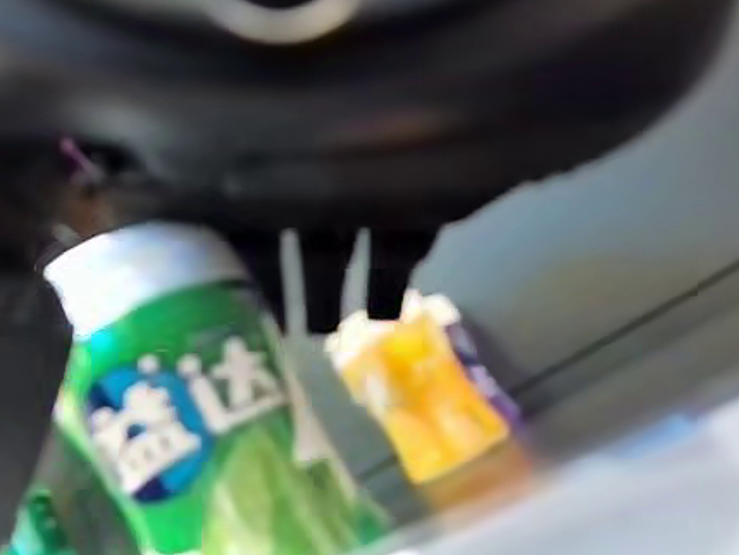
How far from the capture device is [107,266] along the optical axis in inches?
2.99

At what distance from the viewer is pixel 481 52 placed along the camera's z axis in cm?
5.9

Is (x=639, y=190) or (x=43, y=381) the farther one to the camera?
(x=639, y=190)

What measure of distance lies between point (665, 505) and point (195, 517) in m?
0.06

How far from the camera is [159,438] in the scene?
0.227 feet

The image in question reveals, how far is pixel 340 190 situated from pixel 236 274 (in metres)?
0.03

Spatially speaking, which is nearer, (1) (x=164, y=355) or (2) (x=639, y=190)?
(1) (x=164, y=355)

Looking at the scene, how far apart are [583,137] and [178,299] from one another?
0.196 feet

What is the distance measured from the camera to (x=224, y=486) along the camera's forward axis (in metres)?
0.07

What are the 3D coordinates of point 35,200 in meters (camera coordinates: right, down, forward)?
(-0.040, -0.009, 0.059)

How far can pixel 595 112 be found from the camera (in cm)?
6.9

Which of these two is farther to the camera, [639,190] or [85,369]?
[639,190]

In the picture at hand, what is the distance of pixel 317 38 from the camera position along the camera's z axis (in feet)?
0.18

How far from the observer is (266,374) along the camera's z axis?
8.0 centimetres

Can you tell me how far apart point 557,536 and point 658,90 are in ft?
0.20

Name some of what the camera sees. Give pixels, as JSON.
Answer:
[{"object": "orange jar", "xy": [424, 395]}]

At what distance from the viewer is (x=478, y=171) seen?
0.07m

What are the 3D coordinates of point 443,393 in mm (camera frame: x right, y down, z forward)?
(36, 58, 259)
